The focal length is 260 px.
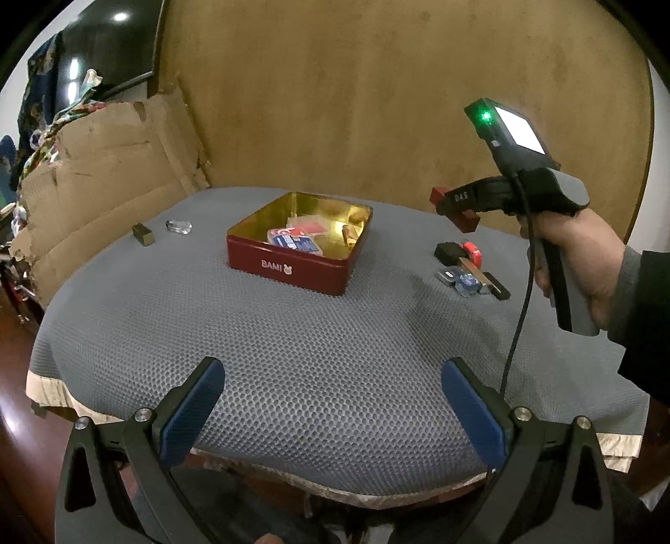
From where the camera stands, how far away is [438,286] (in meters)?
0.386

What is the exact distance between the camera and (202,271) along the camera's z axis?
1.111 ft

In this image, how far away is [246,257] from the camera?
1.106 feet

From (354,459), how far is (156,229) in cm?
52.6

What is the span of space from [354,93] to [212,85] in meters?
0.380

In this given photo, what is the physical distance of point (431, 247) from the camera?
0.492 m

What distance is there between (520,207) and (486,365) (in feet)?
0.645

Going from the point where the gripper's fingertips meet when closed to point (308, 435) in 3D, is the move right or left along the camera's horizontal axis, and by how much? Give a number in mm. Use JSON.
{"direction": "left", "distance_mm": 22}

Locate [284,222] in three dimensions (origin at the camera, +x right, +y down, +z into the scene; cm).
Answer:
(-10.1, -12.3, 49.8)

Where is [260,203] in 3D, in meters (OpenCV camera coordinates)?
(-0.176, -0.191, 0.569)

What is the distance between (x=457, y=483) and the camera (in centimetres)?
19.3

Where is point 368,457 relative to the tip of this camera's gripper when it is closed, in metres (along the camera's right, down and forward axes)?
(0.027, 0.109, 0.049)

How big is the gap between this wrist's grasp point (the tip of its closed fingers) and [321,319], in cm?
17.0

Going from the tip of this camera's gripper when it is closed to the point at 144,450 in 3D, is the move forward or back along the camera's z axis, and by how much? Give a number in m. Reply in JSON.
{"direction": "back", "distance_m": 0.085}

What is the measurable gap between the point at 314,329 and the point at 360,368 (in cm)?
7.0

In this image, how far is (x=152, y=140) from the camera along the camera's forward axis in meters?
0.511

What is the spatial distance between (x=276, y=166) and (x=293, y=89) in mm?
218

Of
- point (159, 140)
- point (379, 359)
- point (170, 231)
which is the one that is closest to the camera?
point (379, 359)

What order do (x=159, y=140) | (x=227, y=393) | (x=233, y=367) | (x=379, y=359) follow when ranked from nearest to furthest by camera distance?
(x=227, y=393) → (x=233, y=367) → (x=379, y=359) → (x=159, y=140)

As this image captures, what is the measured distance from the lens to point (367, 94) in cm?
49.4

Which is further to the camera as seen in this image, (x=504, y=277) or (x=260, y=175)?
(x=260, y=175)

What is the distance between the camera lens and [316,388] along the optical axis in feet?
0.735

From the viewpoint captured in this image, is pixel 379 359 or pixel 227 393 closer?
pixel 227 393

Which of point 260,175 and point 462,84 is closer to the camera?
point 462,84

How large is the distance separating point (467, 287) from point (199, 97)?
785 mm

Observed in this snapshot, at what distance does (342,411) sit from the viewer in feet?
0.679

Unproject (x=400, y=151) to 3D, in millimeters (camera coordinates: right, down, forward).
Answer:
(164, -336, 576)
